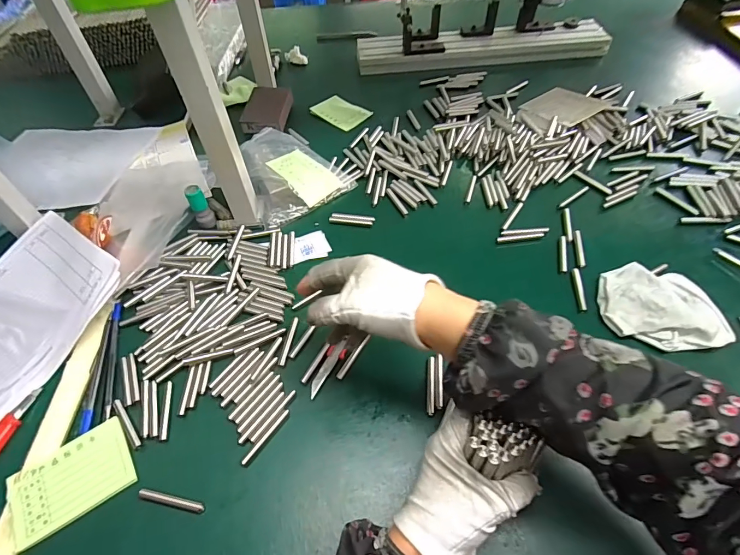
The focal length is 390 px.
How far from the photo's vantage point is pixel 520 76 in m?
0.758

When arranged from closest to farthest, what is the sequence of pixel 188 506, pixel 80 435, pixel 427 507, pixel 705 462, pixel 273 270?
pixel 705 462, pixel 427 507, pixel 188 506, pixel 80 435, pixel 273 270

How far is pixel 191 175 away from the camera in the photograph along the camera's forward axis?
573 millimetres

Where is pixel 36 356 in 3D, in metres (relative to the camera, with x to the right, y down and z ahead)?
(-0.364, 0.086, 0.415)

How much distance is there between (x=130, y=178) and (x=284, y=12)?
68.2cm

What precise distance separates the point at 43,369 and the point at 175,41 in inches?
14.29

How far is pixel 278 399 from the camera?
37.8 centimetres

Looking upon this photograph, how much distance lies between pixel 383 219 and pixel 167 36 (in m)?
0.305

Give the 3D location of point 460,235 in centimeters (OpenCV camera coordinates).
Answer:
(11.8, -5.5, 51.8)

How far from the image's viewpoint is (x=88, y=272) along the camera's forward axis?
43.3cm

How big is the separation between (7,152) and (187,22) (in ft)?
1.502

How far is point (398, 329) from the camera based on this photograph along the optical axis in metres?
0.266

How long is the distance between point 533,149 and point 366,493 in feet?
1.697

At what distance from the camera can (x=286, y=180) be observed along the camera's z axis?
538mm

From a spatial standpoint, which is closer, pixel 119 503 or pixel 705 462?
pixel 705 462

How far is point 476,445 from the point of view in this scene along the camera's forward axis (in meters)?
0.265

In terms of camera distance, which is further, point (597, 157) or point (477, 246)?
point (597, 157)

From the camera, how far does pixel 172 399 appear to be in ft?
1.250

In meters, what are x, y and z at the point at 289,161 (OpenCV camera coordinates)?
(-0.117, -0.169, 0.567)

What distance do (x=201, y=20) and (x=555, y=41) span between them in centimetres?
80.5

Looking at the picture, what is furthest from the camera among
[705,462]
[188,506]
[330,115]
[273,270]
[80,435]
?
[330,115]

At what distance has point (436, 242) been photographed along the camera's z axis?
1.692 ft

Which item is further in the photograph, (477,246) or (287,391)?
(477,246)
